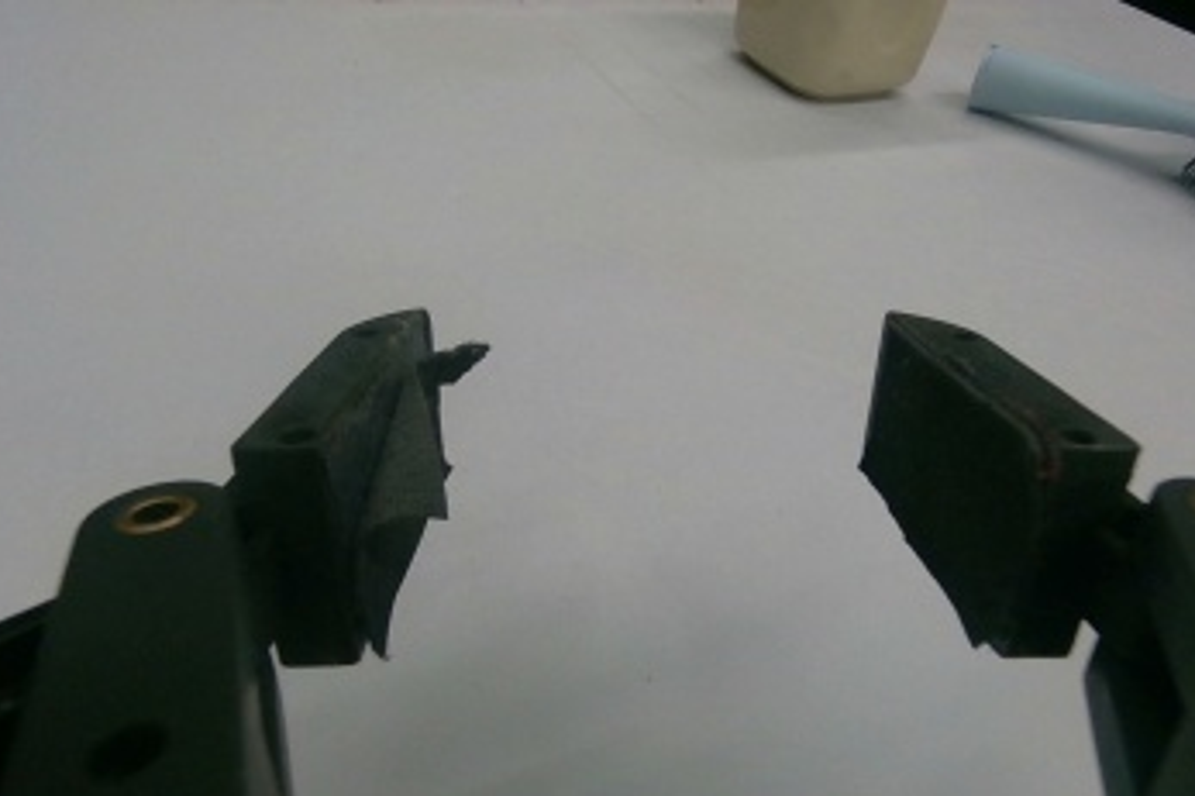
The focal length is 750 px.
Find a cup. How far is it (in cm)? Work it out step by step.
Pixel: (835, 46)
Opposite edges: (738, 49), (928, 49)
Apparent size = 928 - 738 = 190 px
Real size ~ 9.4 cm
Depth = focal length * real size / apparent size = 750 * 9.4 / 190 = 37.1 cm
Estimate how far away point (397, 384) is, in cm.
9.4
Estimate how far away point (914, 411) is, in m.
0.097
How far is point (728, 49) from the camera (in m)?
0.412
